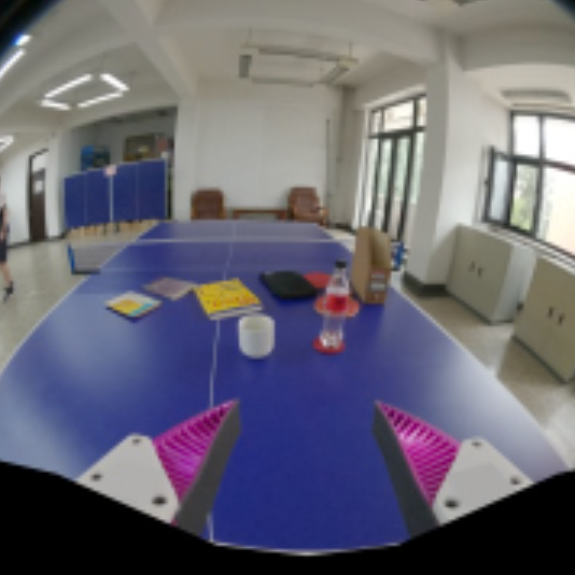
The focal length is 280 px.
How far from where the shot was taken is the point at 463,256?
9.507ft

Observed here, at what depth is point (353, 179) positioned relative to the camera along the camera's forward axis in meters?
6.062

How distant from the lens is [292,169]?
6.200m

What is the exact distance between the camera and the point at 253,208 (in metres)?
6.409

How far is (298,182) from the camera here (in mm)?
6349

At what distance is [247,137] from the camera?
18.753 ft

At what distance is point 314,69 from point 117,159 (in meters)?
6.568

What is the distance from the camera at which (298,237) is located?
6.881 feet

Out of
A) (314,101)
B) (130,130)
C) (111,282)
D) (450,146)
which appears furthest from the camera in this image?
(130,130)

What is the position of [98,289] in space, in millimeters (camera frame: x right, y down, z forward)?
(-853, -3, 1059)

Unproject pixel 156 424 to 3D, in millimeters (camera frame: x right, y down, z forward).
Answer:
(-267, 269, 471)

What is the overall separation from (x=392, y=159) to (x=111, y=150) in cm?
827.9

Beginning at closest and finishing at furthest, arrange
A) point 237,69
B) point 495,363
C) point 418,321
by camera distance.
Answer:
point 418,321, point 495,363, point 237,69

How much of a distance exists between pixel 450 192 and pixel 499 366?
2038 mm

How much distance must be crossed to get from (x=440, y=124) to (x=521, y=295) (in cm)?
229.7

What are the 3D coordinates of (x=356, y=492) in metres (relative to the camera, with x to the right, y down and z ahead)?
(0.108, 0.334, 0.360)

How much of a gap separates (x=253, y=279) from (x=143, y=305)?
0.491 m

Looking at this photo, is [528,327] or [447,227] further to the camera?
[447,227]

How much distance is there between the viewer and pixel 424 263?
317.4 cm

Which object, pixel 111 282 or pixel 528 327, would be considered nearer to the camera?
pixel 111 282

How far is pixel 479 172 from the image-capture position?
286.5 cm

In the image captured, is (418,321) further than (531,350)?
No

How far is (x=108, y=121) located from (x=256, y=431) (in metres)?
10.099
